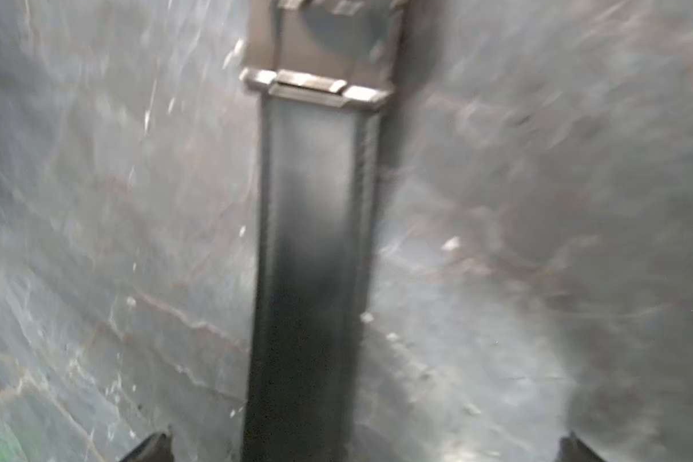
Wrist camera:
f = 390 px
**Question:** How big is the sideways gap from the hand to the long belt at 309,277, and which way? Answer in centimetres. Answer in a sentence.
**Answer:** The side offset from the fingertips to the long belt at 309,277 works out to 2.1 cm left.

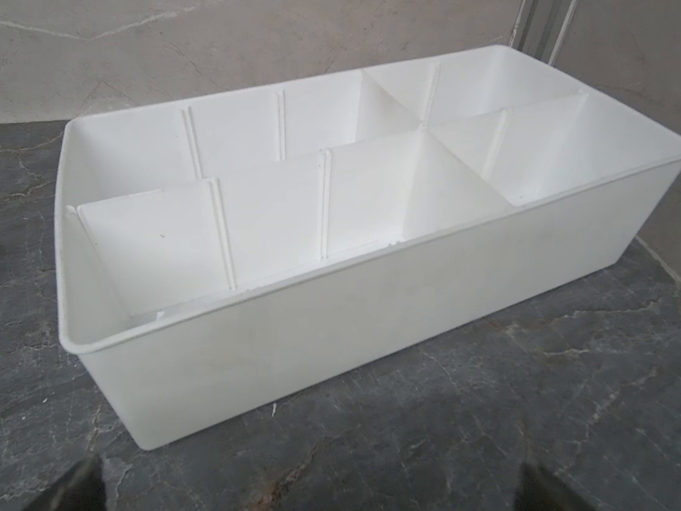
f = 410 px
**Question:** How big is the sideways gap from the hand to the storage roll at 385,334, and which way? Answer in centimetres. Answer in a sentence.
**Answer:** The side offset from the fingertips to the storage roll at 385,334 works out to 3.0 cm right.

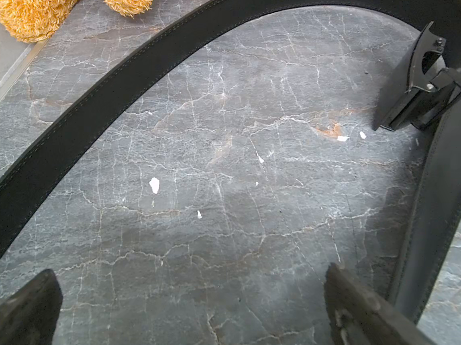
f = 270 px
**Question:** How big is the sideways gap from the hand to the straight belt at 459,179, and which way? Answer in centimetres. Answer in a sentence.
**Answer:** The side offset from the fingertips to the straight belt at 459,179 works out to 15.5 cm right.

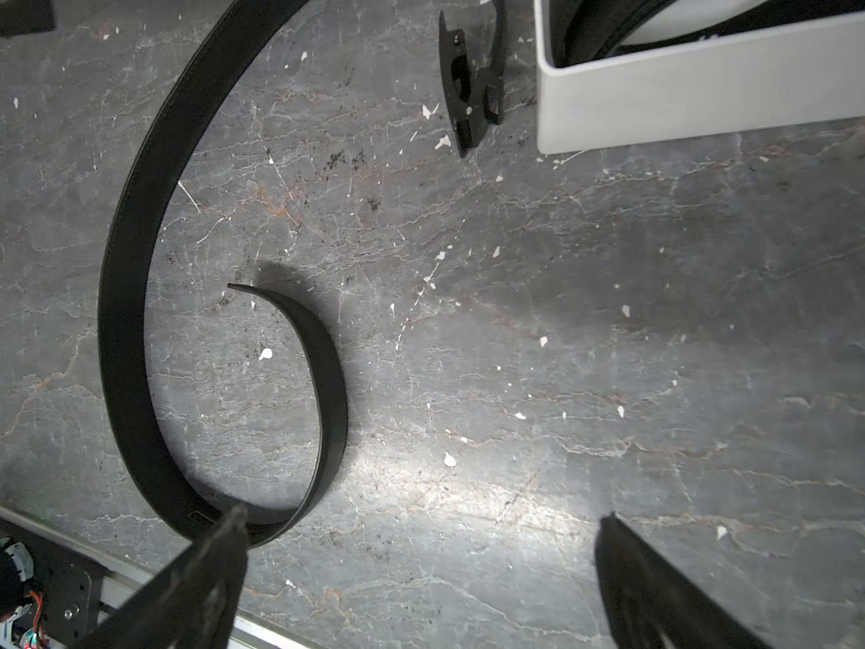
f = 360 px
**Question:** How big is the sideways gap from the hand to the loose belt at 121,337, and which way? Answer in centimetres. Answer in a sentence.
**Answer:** The side offset from the fingertips to the loose belt at 121,337 works out to 26.4 cm left.

